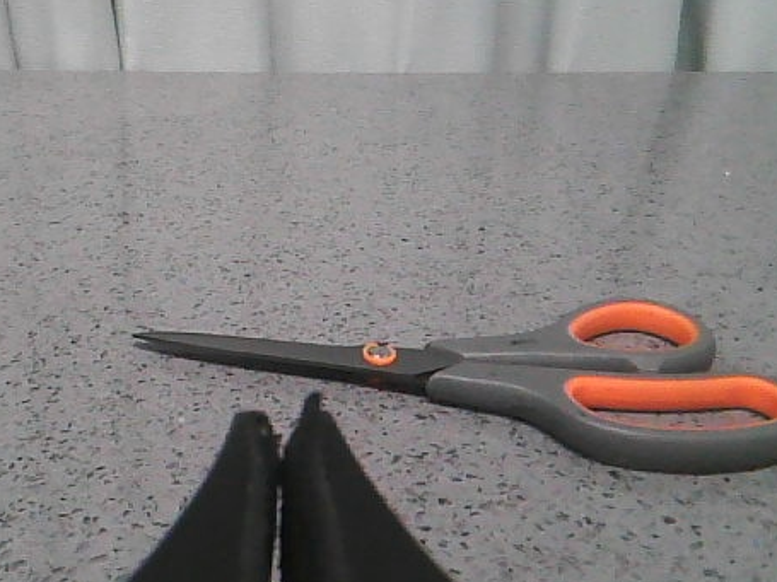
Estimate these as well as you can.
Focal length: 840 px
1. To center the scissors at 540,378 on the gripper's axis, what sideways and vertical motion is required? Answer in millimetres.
78 millimetres right, 56 millimetres down
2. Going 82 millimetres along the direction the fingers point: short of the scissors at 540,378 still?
yes
